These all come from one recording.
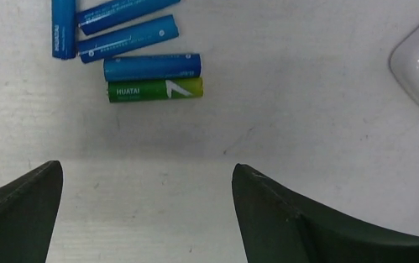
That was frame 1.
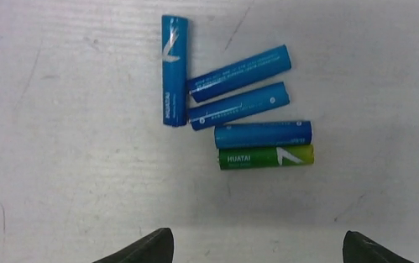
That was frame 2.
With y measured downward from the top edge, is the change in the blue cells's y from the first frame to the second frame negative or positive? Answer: positive
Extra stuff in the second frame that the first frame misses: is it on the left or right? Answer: left
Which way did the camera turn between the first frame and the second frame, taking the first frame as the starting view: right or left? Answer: left
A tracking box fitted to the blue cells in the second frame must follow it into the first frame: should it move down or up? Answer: up
